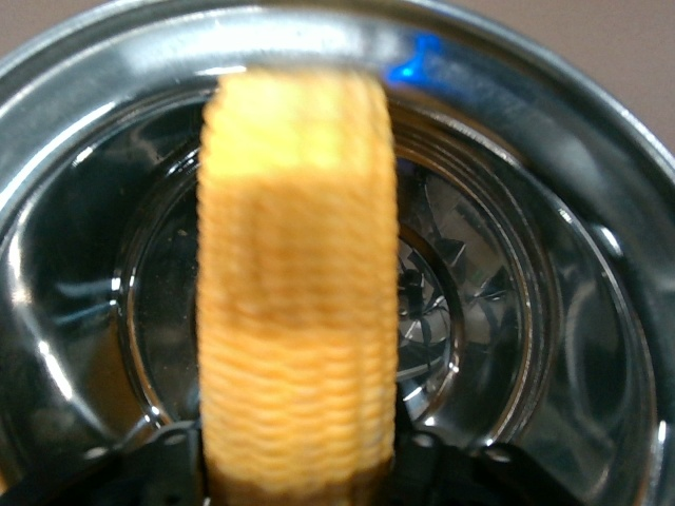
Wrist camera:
you're the gripper. is the corn at (296, 190) less than 20 cm from your fingertips?
A) No B) Yes
Answer: B
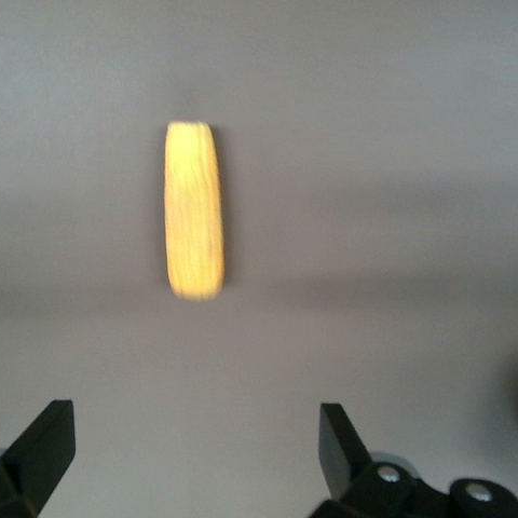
you're the gripper. is the corn less than 10 cm from your fingertips?
A) No B) Yes
Answer: A
